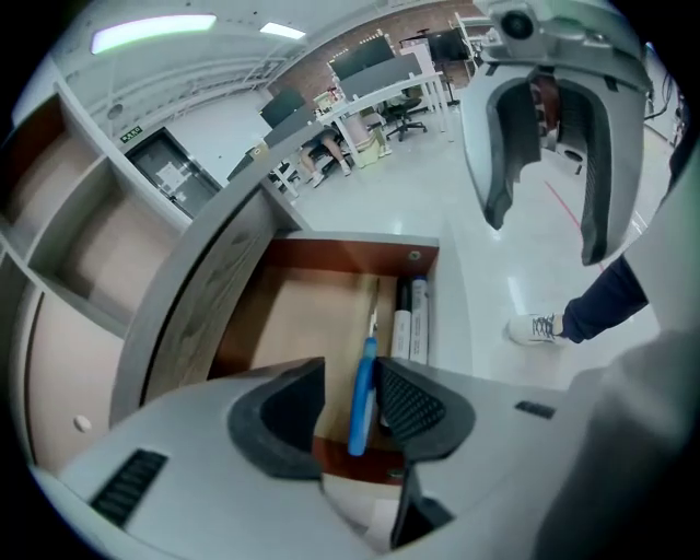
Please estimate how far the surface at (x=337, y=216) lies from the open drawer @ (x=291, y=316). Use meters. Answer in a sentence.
The distance of the surface at (x=337, y=216) from the open drawer @ (x=291, y=316) is about 1.477m.
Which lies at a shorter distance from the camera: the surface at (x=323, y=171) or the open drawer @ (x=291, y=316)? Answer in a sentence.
Of the surface at (x=323, y=171) and the open drawer @ (x=291, y=316), the camera is closer to the open drawer @ (x=291, y=316).
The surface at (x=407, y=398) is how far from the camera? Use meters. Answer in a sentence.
Measured from the camera, the surface at (x=407, y=398) is 0.075m away.
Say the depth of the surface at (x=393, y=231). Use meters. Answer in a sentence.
The surface at (x=393, y=231) has a depth from the camera of 1.077m.
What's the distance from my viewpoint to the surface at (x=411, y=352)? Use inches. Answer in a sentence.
Seen from the camera, the surface at (x=411, y=352) lies at a depth of 5.4in.
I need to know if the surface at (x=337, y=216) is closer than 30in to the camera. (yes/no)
no
